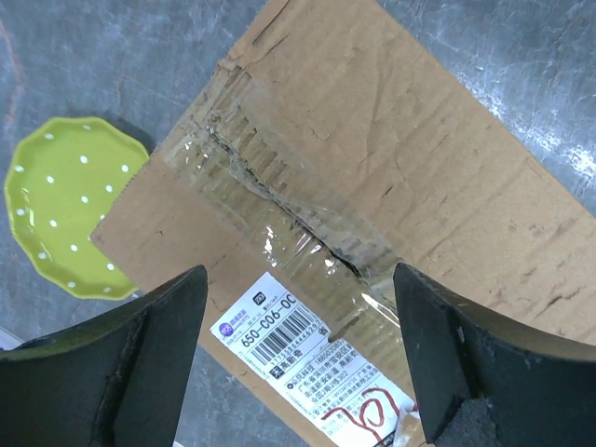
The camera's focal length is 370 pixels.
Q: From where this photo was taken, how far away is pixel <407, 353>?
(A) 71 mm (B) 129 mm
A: B
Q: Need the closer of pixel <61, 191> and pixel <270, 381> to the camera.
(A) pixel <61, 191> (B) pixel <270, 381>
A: B
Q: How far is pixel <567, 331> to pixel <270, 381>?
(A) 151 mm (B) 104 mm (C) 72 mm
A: A
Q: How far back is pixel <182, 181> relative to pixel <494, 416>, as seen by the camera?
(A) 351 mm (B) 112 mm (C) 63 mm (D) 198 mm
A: B
